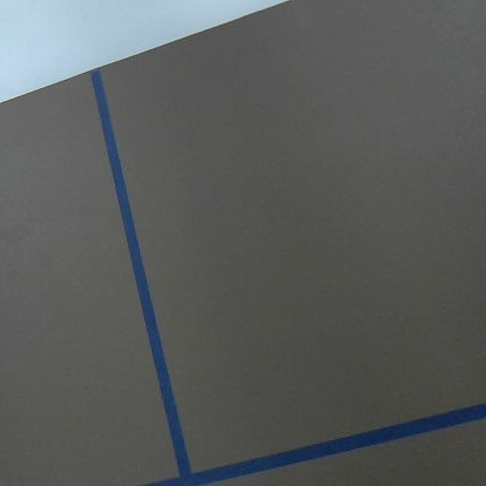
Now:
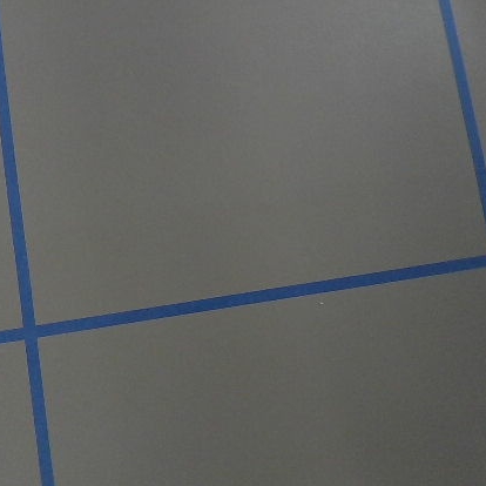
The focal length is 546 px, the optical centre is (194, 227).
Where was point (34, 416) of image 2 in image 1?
out of view
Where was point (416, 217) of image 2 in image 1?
out of view
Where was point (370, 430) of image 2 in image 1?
out of view
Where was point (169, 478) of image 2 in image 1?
out of view
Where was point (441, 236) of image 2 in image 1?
out of view
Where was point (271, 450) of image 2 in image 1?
out of view
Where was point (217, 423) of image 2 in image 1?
out of view
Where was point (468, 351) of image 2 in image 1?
out of view
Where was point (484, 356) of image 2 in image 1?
out of view
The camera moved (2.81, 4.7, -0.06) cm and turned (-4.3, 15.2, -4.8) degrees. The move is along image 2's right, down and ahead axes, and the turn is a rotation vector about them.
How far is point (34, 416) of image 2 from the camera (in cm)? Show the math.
Match in image 1: out of view, so can't triangulate
Depth: about 44.3 cm
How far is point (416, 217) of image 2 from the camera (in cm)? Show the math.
Match in image 1: out of view, so can't triangulate
Depth: about 46.9 cm
